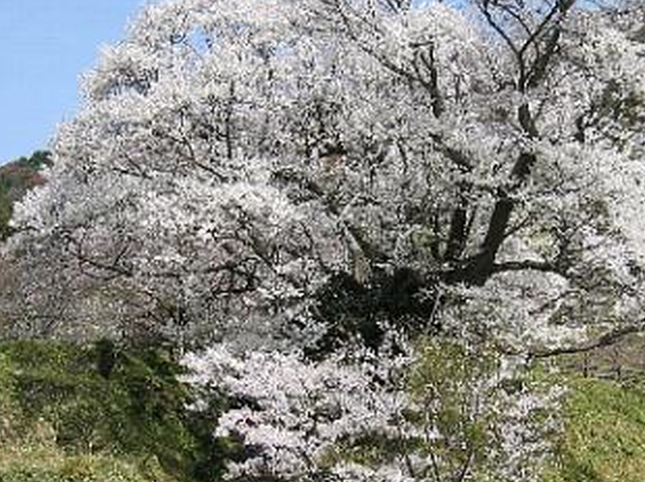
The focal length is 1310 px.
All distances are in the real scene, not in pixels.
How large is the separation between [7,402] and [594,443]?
14.0 m

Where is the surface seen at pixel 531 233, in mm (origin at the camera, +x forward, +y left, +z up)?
(27116, -4349, 157)

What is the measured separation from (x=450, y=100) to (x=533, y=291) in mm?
4343

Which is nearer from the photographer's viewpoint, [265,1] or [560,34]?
[560,34]

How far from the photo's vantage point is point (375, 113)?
85.6ft

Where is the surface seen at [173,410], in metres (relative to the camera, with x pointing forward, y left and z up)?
(28.51, 3.23, -3.68)

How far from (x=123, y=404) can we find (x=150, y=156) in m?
5.24

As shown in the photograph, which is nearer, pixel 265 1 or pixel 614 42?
pixel 614 42

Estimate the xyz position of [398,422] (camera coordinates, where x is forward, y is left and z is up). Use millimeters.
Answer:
(20870, -1215, -2920)

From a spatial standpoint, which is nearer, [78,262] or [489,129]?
[489,129]

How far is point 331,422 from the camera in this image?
2221 cm

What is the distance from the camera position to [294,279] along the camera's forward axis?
86.5 ft

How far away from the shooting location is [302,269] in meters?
26.2

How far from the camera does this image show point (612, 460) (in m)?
31.5

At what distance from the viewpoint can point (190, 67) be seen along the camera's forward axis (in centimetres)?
2902

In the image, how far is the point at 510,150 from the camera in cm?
2477

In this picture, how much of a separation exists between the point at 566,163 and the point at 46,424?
38.4ft

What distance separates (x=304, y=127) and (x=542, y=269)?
19.4ft

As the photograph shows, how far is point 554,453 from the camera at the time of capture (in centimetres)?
2973

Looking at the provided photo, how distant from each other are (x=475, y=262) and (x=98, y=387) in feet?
27.7

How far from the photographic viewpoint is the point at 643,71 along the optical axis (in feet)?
81.4
